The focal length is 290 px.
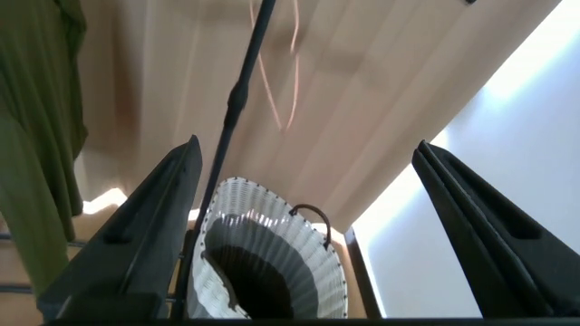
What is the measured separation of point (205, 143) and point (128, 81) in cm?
29.4

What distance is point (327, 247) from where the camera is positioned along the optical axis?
79.7cm

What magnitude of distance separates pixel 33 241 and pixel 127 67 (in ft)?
1.509

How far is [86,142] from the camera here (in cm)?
88.0

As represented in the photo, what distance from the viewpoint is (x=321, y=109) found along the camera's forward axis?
927mm

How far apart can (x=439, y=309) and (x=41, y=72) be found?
45.69 inches

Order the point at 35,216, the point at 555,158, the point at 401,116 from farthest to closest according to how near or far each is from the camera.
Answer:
the point at 401,116 > the point at 555,158 > the point at 35,216

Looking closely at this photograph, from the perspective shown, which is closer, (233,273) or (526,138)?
(526,138)

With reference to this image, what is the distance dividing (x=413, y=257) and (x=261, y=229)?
0.564m

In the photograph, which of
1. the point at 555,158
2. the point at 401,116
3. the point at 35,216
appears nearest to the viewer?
the point at 35,216

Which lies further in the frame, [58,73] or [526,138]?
[526,138]

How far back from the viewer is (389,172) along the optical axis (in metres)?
1.165

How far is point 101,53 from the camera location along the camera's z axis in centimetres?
70.8

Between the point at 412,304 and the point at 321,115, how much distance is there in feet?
2.403

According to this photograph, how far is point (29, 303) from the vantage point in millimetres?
785

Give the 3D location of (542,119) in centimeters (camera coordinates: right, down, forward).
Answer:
(67.0, -11.9, 76.2)

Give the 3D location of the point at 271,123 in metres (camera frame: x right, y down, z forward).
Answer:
(-0.057, -0.133, 0.947)

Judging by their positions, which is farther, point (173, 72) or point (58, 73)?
point (173, 72)

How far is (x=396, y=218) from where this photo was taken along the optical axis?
1146mm

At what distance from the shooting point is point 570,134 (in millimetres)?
708

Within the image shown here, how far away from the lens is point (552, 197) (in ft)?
2.357

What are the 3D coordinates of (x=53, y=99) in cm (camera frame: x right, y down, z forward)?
(-40.3, -11.2, 49.0)

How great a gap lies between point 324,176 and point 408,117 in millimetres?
374
